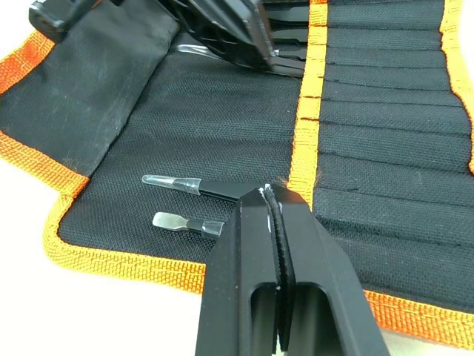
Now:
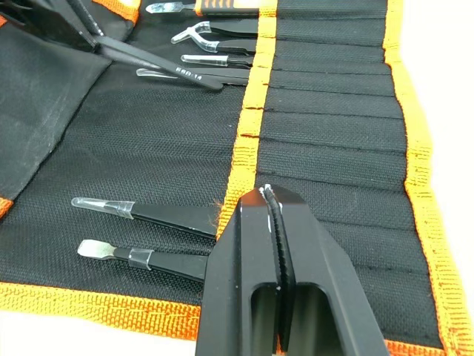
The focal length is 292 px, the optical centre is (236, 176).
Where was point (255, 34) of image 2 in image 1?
[307, 22]
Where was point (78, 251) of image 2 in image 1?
[153, 223]
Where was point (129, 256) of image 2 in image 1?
[202, 228]
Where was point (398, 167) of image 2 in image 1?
[462, 149]
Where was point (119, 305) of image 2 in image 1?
[196, 271]
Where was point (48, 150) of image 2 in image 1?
[116, 133]
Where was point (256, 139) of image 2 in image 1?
[316, 122]
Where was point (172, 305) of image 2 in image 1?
hidden
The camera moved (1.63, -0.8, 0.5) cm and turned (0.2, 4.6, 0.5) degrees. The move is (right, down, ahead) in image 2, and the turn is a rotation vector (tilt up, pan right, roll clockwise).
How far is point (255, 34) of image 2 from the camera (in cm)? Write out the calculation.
In image 1: (307, 22)
Lens distortion: small
Corrected for the turn = (307, 22) rotated by (-0.2, -4.6, -0.5) degrees = (281, 25)
Parallax in x = 281 - 255 = 26 px
Pixels from centre = 281 - 236 = 45 px
Depth = (focal length * move right - pixels from centre * move ahead) / parallax = (292 * 1.63 - 45 * 0.5) / 26 = (475.96 - 22.5) / 26 = 453.46 / 26 = 17.4 cm
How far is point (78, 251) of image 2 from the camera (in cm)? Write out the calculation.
In image 1: (153, 223)
Lens distortion: small
Corrected for the turn = (153, 223) rotated by (-0.2, -4.6, -0.5) degrees = (127, 226)
Parallax in x = 127 - 78 = 49 px
Pixels from centre = 127 - 236 = -109 px
Depth = (focal length * move right - pixels from centre * move ahead) / parallax = (292 * 1.63 - (-109) * 0.5) / 49 = (475.96 - (-54.5)) / 49 = 530.46 / 49 = 10.8 cm
